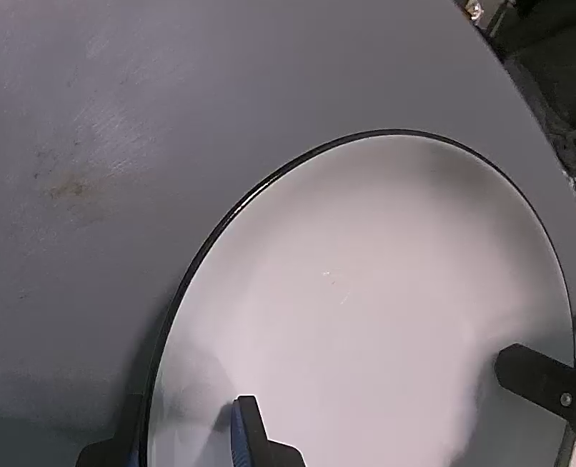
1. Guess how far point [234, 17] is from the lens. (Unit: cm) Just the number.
14.3
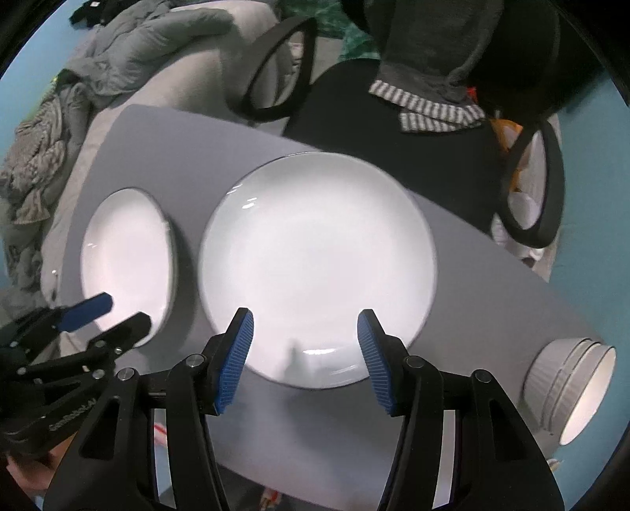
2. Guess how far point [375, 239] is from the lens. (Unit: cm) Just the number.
18.8
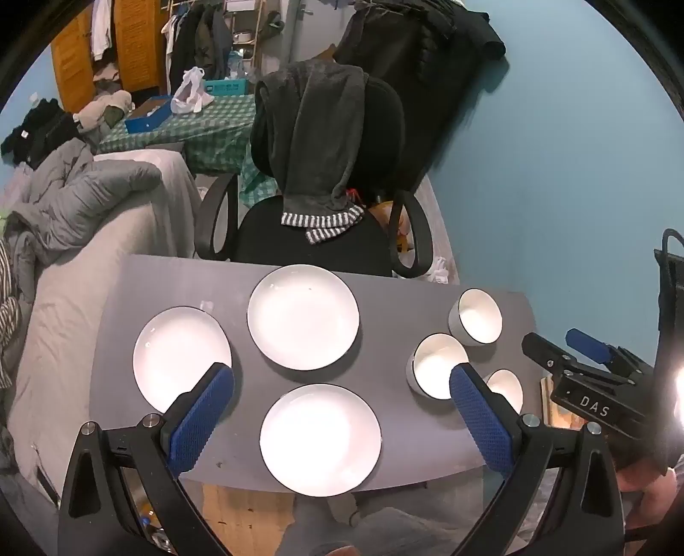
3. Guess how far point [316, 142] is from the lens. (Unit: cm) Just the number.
66.1
